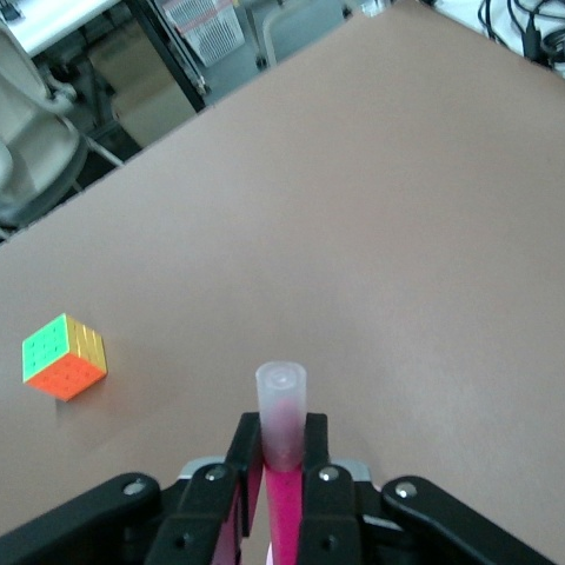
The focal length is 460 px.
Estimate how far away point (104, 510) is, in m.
0.102
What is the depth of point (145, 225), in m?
0.649
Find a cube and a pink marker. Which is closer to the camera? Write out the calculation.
Cube: pixel (64, 356), depth ≈ 47.7 cm
Pink marker: pixel (280, 379), depth ≈ 14.3 cm
Compare the depths: 14.3 < 47.7
Closer: pink marker
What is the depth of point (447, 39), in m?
0.619
